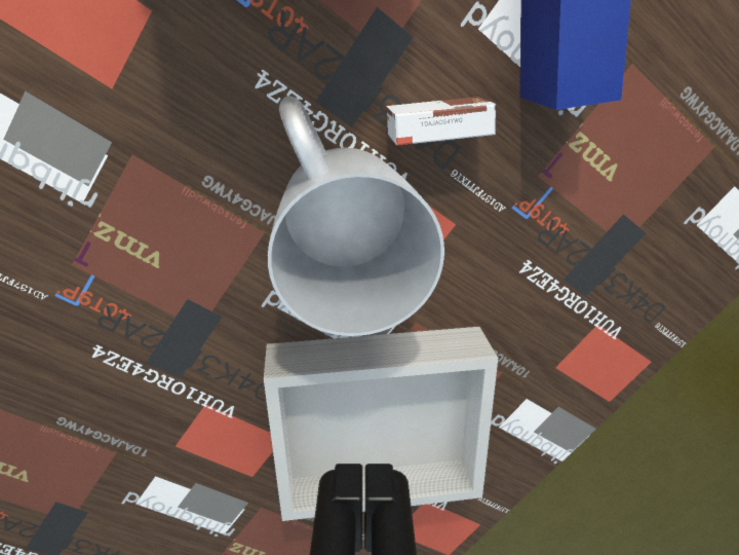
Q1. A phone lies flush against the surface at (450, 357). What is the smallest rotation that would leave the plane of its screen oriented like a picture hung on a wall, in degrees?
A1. approximately 2°

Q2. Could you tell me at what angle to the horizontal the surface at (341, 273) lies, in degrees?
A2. approximately 85°

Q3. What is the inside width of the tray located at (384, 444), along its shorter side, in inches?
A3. approximately 4.1 inches

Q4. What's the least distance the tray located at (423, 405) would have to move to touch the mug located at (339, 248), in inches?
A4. approximately 1.9 inches

